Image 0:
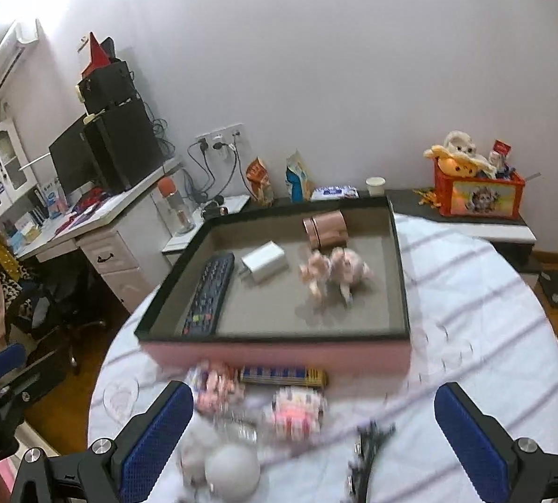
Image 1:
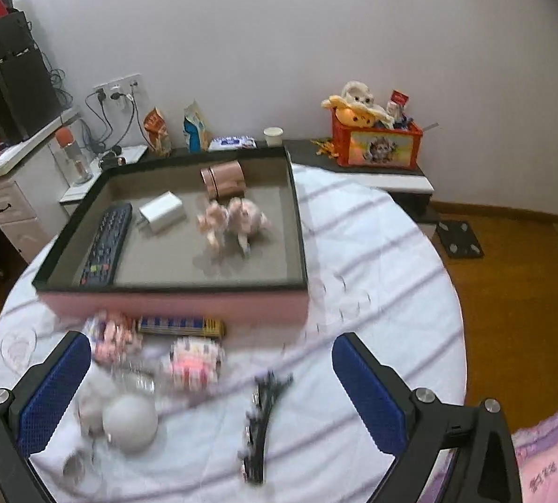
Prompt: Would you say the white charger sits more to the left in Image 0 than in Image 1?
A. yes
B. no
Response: B.

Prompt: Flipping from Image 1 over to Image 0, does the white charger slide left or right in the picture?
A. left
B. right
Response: B.

